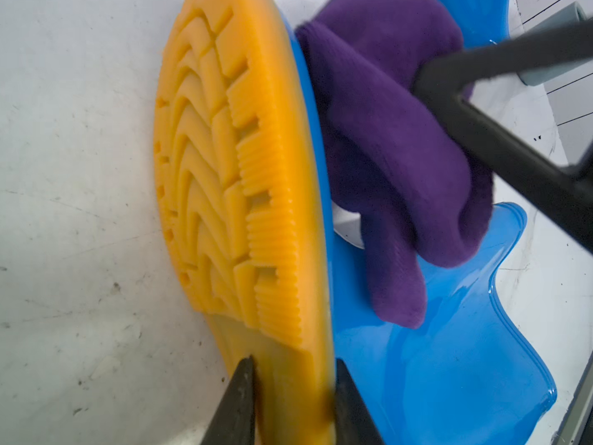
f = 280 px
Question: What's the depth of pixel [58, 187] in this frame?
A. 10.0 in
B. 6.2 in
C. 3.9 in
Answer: C

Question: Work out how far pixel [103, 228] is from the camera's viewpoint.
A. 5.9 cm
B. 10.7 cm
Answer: B

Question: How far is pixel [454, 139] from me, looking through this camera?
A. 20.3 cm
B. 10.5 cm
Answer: B

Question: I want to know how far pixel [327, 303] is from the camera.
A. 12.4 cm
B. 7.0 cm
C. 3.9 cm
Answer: B

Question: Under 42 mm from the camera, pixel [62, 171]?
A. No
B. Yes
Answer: A

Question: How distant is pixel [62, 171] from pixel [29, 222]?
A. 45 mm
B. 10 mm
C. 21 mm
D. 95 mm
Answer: C

